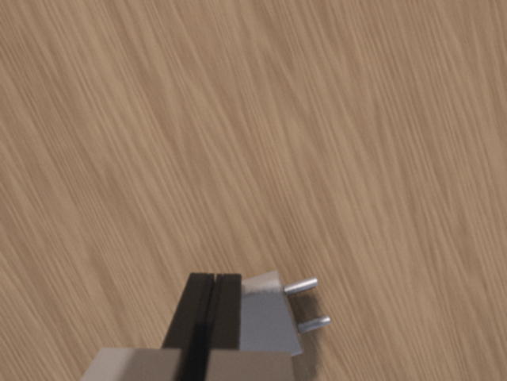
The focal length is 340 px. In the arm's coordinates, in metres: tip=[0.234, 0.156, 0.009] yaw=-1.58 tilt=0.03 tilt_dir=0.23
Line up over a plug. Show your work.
Plug: at (273, 314)
Going straight down, the gripper lands at: (224, 260)
Gap right in the image ≈ 0.022 m
Gap up in the image ≈ -0.018 m
Image right, in the arm's axes = (cos(yaw), sin(yaw)) = (cos(-1.58), sin(-1.58)) = (-0.009, -1.000)
Image up, in the arm's axes = (-sin(yaw), cos(yaw)) = (1.000, -0.009)
Move = gap right × image right + gap up × image up = 0.022 × (-0.009, -1.000) + (-0.018) × (1.000, -0.009) = (-0.018, -0.022) m
Goal = tip + move = (0.234, 0.156) + (-0.018, -0.022) = (0.216, 0.134) m
Length of the move = √((-0.018)² + (-0.022)²) = 0.028 m
Lined up before the move (within 0.02 m)? 0.028 ≥ 0.02, so no
